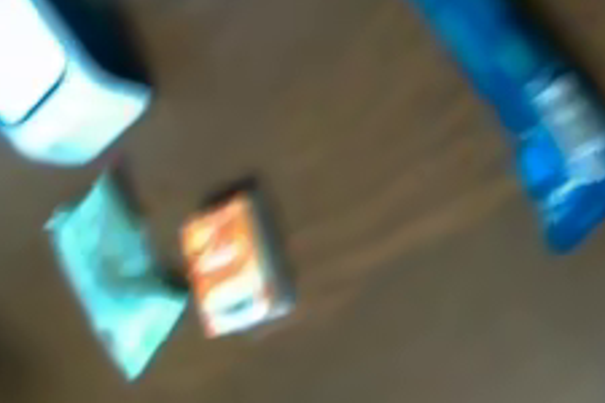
1. Could you check if the blue packet at pixel (x=590, y=165) is to the left or right of the green packet at pixel (x=130, y=299) in this image?
right
2. Is the green packet at pixel (x=130, y=299) narrow enough to fit between fingers that open to 0.02 m? Answer yes or no.
No.
3. In image coordinates, must the blue packet at pixel (x=590, y=165) move up or down to reach the green packet at pixel (x=130, y=299)?
down
4. The blue packet at pixel (x=590, y=165) doesn't move, so does the green packet at pixel (x=130, y=299) have to travel farther from the camera or closer to the camera to get to it?
closer
